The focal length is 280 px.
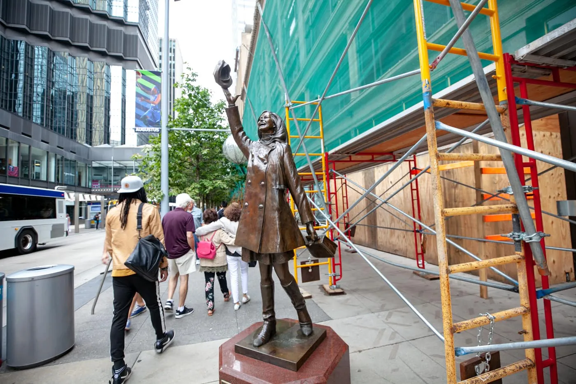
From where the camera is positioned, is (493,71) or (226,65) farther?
(226,65)

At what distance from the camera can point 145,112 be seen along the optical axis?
27.3 feet

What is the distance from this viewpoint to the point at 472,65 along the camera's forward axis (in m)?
1.66

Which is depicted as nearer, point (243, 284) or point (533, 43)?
point (533, 43)

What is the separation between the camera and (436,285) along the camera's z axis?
16.9ft

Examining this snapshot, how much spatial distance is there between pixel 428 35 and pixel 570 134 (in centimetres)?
384

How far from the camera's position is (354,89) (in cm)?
321

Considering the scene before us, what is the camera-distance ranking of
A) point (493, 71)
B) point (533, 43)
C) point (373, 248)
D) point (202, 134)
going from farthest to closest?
1. point (202, 134)
2. point (373, 248)
3. point (493, 71)
4. point (533, 43)

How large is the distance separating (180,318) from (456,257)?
5578 millimetres

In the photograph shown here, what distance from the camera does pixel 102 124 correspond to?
44.8 m

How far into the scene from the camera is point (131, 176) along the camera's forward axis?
295cm

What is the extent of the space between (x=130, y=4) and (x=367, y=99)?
193 feet

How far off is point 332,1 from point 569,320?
217 inches

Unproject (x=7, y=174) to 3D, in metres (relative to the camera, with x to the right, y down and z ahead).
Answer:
(-18.61, -1.17, 18.55)

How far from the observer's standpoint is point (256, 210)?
7.68 ft

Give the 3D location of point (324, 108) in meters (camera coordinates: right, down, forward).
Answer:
(0.71, -1.62, 5.44)

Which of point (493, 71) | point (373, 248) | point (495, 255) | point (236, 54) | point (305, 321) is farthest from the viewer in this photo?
point (236, 54)

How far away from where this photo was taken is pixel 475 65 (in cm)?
164

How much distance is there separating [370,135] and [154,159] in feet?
29.6

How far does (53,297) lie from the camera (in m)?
3.05

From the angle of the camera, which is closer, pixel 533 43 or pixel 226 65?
pixel 533 43

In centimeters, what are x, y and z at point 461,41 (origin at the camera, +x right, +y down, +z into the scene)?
(158, -138, 256)

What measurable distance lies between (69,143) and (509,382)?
37126 mm
